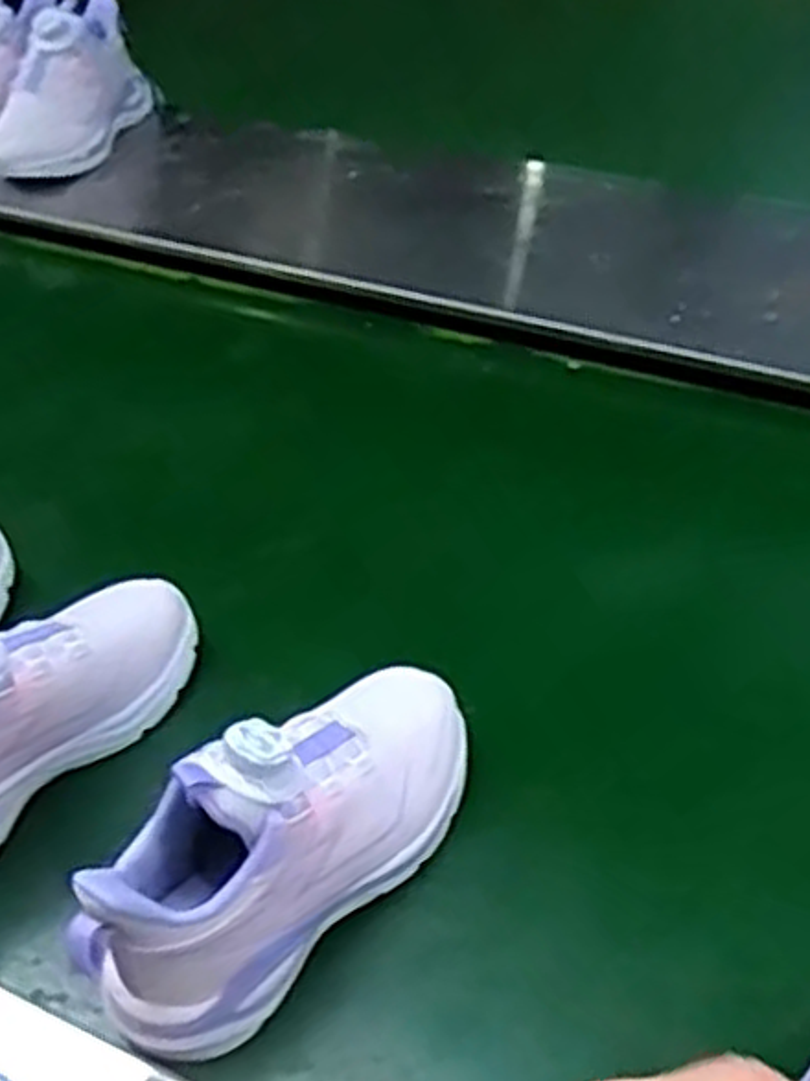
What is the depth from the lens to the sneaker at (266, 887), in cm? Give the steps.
Edge pixels: (438, 675), (105, 1016)
True span parallel to the image plane ~ 21.8 cm
Span in pixels = sqrt((438 - 105)**2 + (1016 - 675)**2) = 477 px
Focal length ~ 1140 px
Depth = focal length * true span / span in pixels = 1140 * 21.8 / 477 = 52.1 cm
